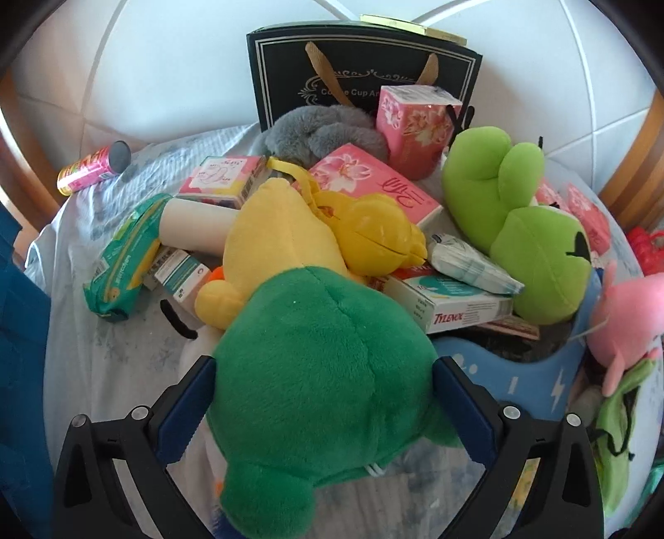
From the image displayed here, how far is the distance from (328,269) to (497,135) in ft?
0.667

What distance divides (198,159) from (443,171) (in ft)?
1.124

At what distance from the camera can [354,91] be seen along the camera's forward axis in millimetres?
241

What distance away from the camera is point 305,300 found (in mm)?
105

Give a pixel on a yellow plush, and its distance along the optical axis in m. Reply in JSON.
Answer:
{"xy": [282, 241], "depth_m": 0.135}

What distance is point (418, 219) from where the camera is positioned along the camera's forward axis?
0.622 feet

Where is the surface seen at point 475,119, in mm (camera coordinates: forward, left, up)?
(366, -292, 324)

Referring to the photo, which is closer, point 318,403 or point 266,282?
point 318,403

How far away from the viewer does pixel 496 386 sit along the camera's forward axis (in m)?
0.152

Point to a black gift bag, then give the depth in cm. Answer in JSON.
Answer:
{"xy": [365, 79], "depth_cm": 22.5}

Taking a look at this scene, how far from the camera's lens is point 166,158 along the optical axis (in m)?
0.340

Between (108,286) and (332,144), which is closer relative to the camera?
(108,286)

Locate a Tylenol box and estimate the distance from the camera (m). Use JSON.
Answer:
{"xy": [457, 307], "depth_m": 0.140}

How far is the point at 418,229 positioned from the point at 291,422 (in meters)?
0.135

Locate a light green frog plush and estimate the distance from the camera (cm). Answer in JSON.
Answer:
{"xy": [519, 224], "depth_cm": 15.2}

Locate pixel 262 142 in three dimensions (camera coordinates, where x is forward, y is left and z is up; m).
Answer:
(0.276, 0.080, 0.176)

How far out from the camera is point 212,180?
0.769 ft

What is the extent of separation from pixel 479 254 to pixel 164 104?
1.771 feet

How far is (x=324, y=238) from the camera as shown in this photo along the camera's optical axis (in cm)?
15.0

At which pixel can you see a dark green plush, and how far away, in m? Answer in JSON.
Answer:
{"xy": [324, 415], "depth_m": 0.080}

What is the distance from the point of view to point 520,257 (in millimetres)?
151

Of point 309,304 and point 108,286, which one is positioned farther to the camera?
point 108,286
